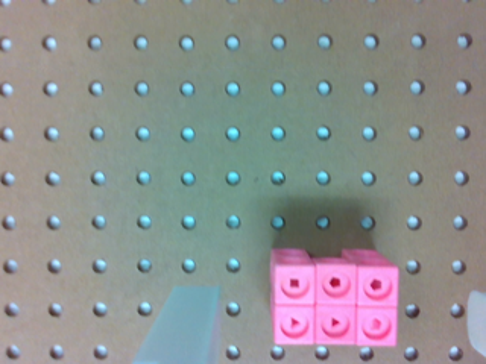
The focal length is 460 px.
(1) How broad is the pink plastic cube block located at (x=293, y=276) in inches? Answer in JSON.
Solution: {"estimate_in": 0.7}
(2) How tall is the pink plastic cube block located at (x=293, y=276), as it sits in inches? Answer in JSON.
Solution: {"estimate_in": 1.6}
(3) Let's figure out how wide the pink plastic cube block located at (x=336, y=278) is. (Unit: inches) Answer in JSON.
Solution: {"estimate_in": 0.7}
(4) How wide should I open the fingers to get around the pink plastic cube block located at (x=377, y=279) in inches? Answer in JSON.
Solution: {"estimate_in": 0.8}
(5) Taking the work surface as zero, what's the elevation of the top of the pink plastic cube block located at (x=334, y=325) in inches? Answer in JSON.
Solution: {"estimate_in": 1.6}
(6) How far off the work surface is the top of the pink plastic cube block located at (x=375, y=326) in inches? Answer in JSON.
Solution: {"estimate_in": 1.6}
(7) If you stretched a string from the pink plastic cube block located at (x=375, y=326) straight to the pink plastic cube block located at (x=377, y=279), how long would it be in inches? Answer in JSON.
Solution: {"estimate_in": 0.9}
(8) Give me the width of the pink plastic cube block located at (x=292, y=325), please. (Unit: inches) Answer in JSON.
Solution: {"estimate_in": 0.7}
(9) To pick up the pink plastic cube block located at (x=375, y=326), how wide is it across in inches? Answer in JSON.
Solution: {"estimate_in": 0.7}
